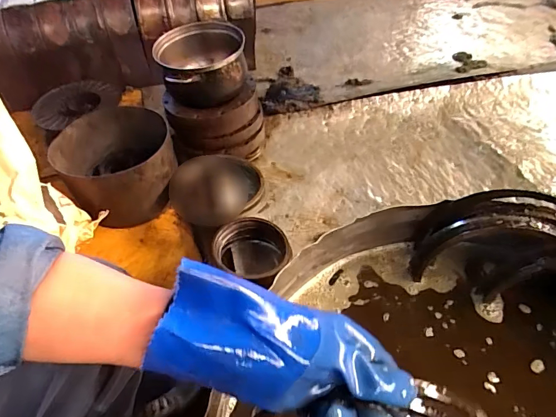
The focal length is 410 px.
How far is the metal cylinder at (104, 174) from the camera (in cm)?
97.6
